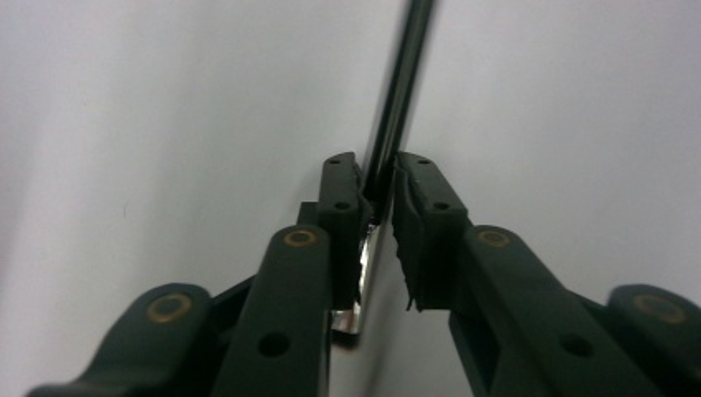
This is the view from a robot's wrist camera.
Prompt: What's the depth of the rod at (402,91) in this frame? Answer in a sentence.
Response: I'd say 4.2 inches.

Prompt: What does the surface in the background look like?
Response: It is a plain, whitish surface with soft shadows.

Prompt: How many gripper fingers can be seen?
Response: There are two gripper fingers.

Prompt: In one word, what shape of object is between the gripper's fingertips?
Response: Rod

Prompt: For this image, determine the depth of the point at (237,88). Answer in a sentence.
Response: Its depth is about 4.2 inches.

Prompt: What's the distance from my viewpoint to the point at (157,187)? Answer in a sentence.
Response: That's 4.3 inches.

